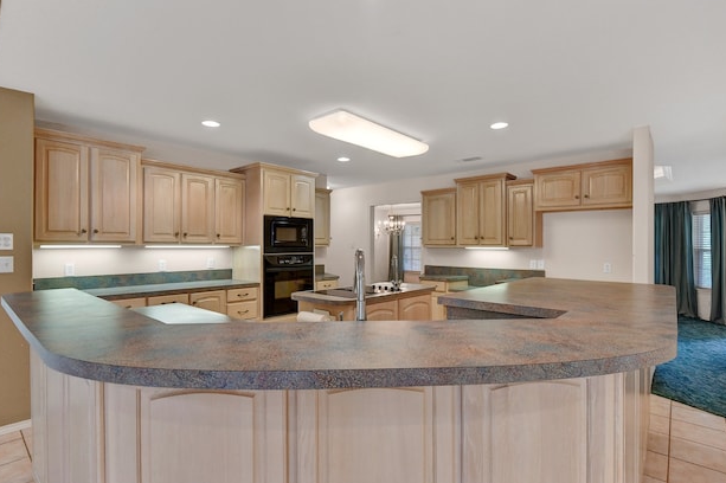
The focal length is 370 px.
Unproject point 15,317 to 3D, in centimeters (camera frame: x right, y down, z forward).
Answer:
(-143, 32, 152)

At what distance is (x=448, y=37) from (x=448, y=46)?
0.10 meters

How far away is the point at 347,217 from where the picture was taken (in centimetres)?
705

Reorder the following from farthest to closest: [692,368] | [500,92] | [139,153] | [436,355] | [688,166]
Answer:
[688,166]
[692,368]
[139,153]
[500,92]
[436,355]

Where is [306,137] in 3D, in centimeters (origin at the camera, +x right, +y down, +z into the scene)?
(-58, -105, 375)

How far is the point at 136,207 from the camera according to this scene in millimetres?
3479

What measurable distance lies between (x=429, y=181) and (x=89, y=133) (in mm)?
4318

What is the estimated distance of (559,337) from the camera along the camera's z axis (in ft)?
3.59

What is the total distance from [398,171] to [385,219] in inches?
146

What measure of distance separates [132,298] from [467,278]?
13.2 feet

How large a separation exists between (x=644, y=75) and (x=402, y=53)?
1.58 meters

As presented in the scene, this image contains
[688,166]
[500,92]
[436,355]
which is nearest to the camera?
[436,355]

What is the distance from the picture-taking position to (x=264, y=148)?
417cm

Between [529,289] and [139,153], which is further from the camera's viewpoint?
[139,153]

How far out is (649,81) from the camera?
243 centimetres

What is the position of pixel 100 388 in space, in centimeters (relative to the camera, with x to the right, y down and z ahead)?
(-73, 41, 103)

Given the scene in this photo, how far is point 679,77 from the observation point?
2376 mm

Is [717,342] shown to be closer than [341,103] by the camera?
No

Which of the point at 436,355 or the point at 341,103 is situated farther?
the point at 341,103

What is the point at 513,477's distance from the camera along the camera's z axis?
1030 millimetres

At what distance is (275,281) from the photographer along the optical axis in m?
4.33

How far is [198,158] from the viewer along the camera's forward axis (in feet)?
13.9

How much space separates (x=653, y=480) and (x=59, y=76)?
439 centimetres
